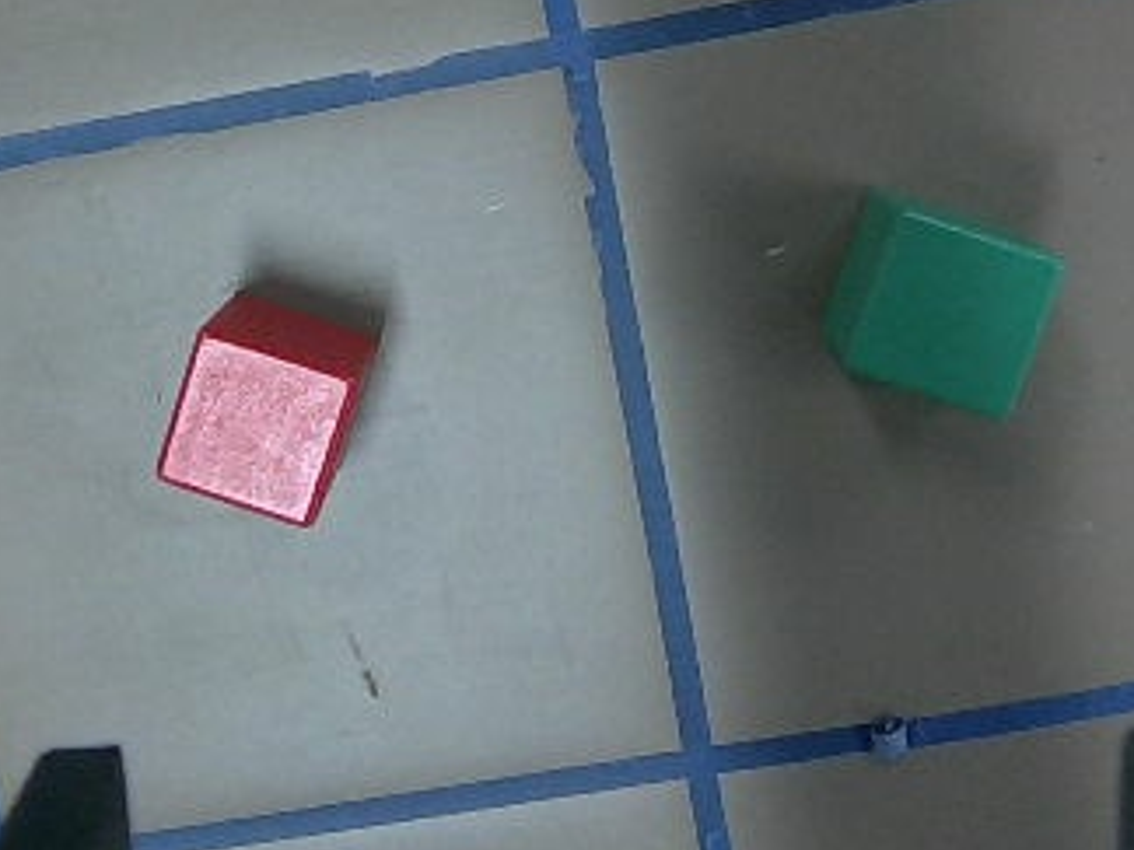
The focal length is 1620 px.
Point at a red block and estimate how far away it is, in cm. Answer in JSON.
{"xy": [271, 393], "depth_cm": 46.7}
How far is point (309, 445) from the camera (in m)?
0.467
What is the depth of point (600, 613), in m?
0.526
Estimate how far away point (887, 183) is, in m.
0.501
